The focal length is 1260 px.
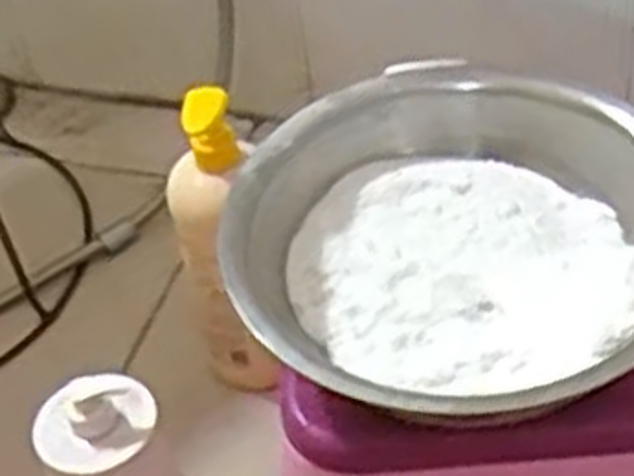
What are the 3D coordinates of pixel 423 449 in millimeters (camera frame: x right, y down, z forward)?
(57, 113, 669)

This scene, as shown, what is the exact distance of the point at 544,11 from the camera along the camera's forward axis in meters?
1.056

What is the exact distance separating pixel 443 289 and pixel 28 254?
0.512 metres

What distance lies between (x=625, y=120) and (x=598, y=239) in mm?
75

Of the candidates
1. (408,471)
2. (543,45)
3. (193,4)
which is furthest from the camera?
(193,4)

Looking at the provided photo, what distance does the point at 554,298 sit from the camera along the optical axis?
28.13 inches

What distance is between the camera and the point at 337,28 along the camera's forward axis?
1.098m

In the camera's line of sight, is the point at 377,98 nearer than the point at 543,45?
Yes

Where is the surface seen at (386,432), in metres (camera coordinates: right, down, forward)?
(0.037, 0.103, 0.668)

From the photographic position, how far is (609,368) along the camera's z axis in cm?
58.9

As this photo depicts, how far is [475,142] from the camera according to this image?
0.753 metres

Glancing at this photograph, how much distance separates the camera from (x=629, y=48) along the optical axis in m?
1.049

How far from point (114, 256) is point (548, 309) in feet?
1.715

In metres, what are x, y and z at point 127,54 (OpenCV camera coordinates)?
(-0.198, -0.194, 1.364)

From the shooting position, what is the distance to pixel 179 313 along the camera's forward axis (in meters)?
1.097

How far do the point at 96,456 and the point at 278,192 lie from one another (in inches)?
9.84

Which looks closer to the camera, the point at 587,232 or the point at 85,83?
the point at 587,232

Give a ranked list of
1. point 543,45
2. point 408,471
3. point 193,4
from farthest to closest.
point 193,4
point 543,45
point 408,471

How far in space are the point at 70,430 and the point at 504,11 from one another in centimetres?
49.9

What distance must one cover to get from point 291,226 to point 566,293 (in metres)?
0.164

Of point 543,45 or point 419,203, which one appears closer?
point 419,203

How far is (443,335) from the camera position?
70.5 cm

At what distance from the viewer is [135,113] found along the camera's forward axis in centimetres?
125.3
